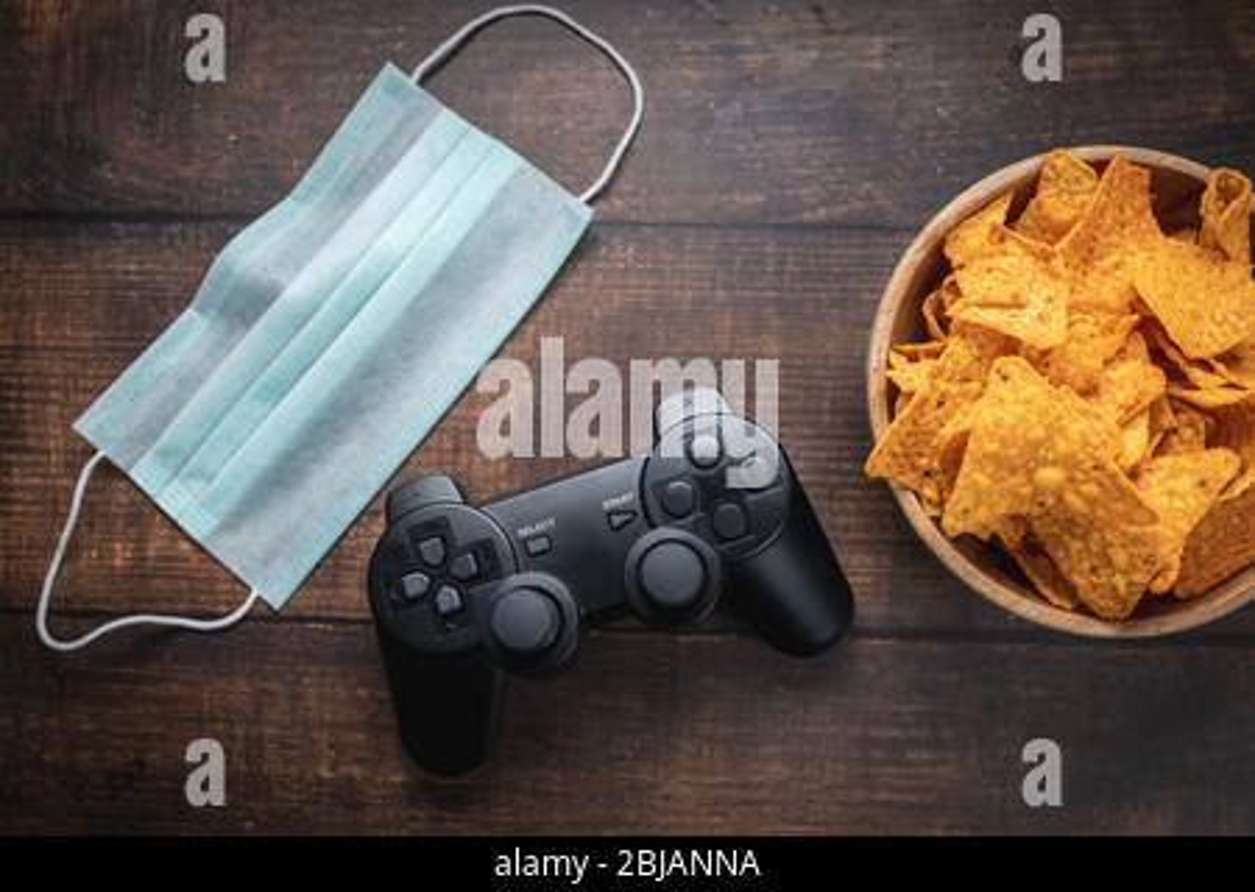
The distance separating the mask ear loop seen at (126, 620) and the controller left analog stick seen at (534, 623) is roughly sixteen centimetres.
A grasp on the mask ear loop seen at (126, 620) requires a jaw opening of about seven centimetres.
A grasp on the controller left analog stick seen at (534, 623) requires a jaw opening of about three centimetres.
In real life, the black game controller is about fourteen centimetres long.
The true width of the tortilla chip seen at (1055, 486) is six centimetres.
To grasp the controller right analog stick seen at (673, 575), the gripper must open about three centimetres.
